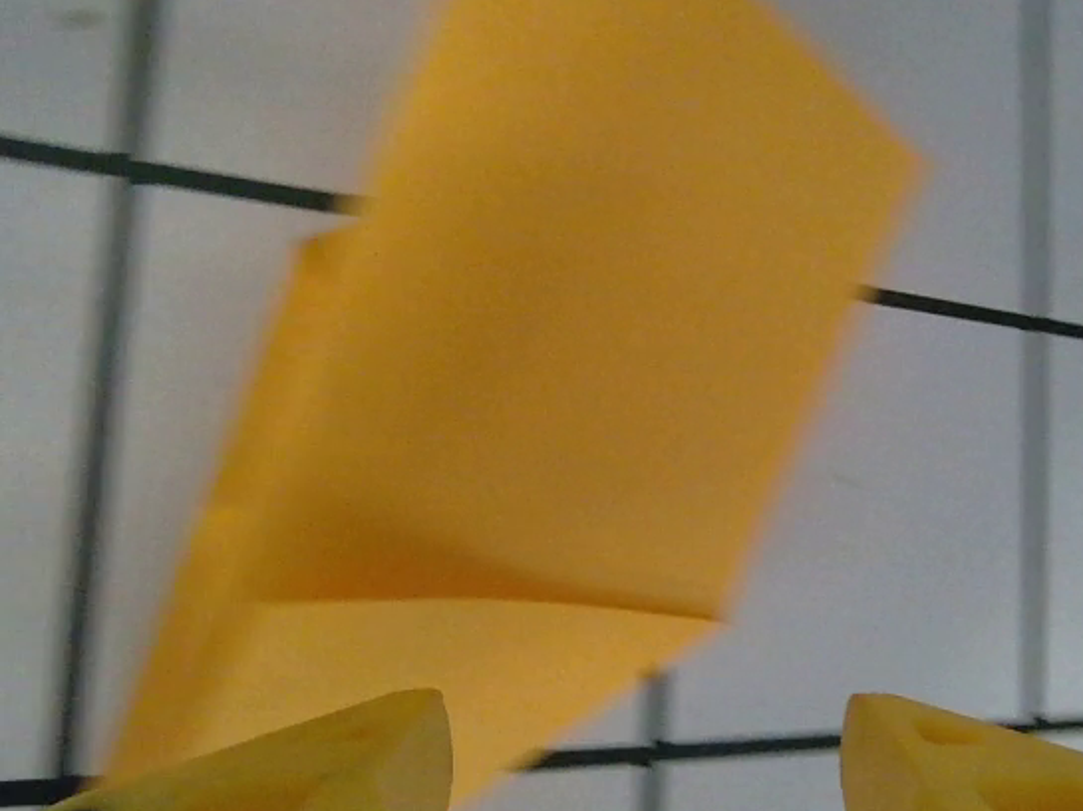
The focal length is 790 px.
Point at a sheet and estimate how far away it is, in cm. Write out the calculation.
Pixel: (579, 360)
Edge pixels: (282, 312), (762, 525)
Apparent size = sqrt((762 - 282)**2 + (525 - 312)**2) = 525 px
Physical size ~ 10.2 cm
Depth = focal length * physical size / apparent size = 790 * 10.2 / 525 = 15.3 cm
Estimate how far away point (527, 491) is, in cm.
14.9
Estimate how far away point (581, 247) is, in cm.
15.4
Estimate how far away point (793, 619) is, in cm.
16.9
